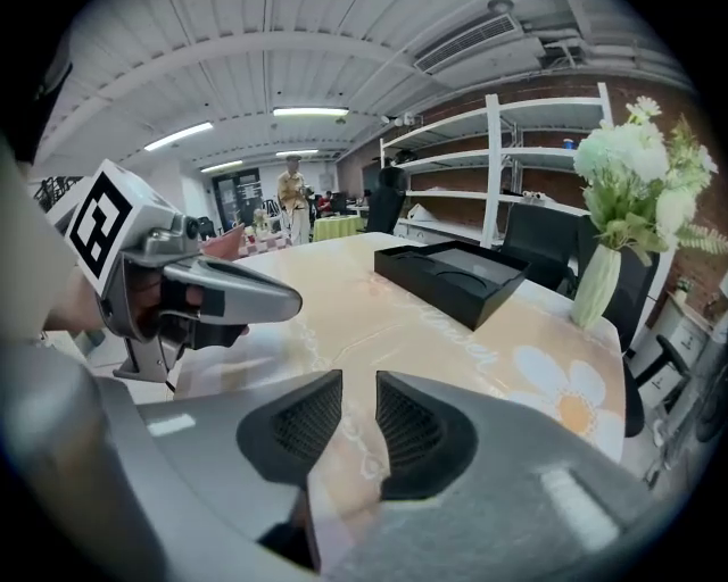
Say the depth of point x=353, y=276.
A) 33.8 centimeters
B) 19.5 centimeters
A

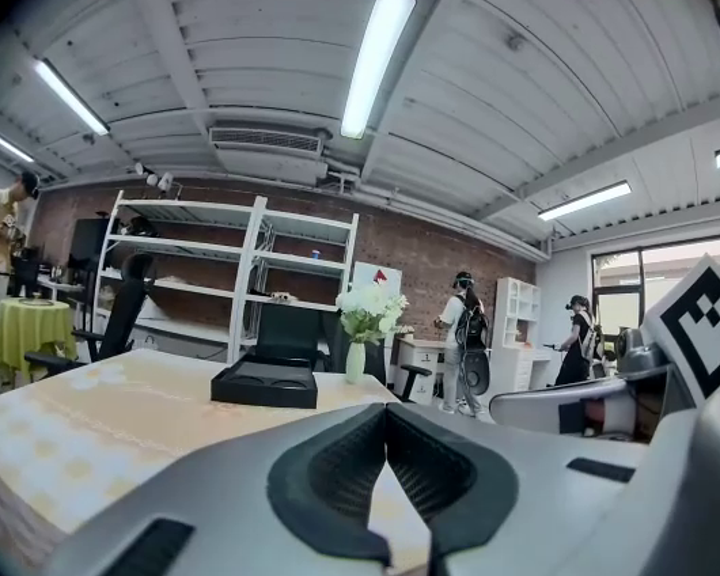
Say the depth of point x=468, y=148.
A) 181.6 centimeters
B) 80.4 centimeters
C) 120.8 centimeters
A

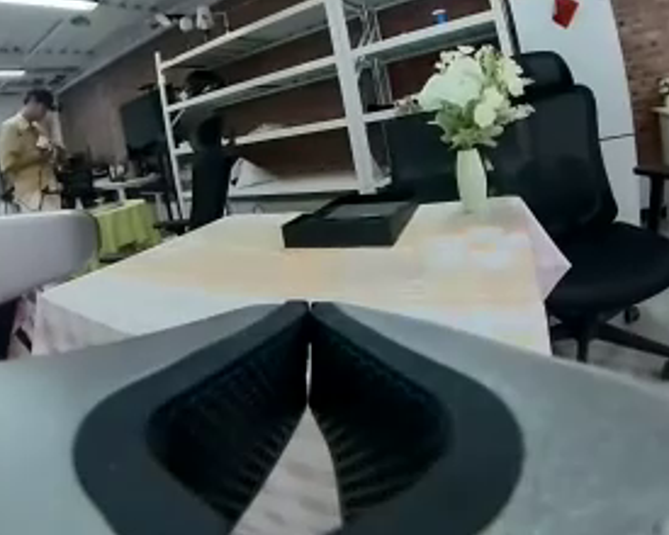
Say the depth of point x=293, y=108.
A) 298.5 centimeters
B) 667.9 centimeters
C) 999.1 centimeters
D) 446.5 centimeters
A

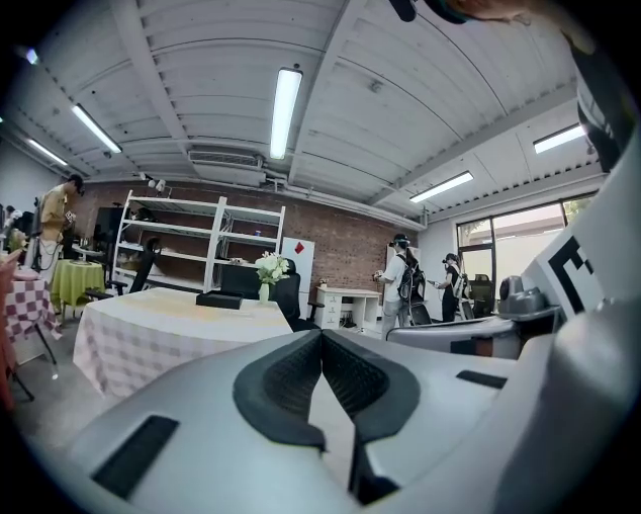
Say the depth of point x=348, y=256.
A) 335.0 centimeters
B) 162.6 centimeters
A

